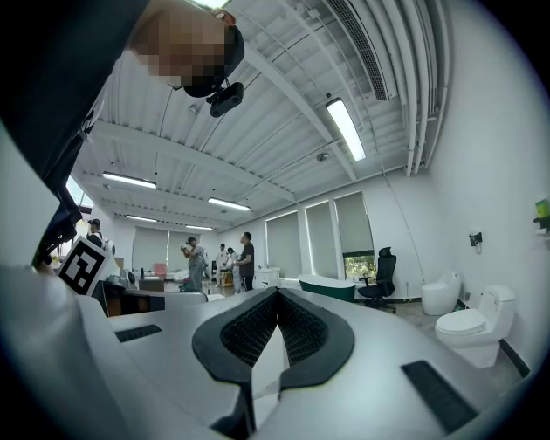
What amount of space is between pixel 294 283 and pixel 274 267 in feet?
3.281

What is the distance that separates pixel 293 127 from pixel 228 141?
1005mm

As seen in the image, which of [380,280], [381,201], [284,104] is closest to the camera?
[284,104]

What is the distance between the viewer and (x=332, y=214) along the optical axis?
3173mm

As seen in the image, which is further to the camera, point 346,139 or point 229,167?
point 229,167

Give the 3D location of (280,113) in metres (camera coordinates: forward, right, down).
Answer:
(1.424, 0.066, -1.364)

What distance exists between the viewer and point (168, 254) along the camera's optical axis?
465.9 centimetres

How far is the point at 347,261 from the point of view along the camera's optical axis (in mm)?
2767

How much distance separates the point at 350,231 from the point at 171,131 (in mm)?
3881

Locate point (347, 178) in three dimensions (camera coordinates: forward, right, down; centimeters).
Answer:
(271.3, 165.4, -95.5)

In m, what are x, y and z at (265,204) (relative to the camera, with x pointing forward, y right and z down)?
(4.268, -0.299, -0.497)

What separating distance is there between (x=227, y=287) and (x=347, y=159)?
5.183 m

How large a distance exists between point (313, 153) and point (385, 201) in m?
1.889

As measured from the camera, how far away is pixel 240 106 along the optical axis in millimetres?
1306

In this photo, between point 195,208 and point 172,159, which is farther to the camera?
point 195,208

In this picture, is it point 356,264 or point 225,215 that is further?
point 225,215

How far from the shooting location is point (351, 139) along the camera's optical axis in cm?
145.1

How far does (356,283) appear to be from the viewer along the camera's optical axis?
2.456 m

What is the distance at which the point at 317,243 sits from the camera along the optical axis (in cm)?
336.1

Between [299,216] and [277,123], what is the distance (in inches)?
105.56

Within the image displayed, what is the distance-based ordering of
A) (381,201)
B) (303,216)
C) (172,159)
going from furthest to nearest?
(303,216) → (381,201) → (172,159)

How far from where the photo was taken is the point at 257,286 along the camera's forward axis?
3759 millimetres

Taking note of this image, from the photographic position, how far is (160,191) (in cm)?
276.7
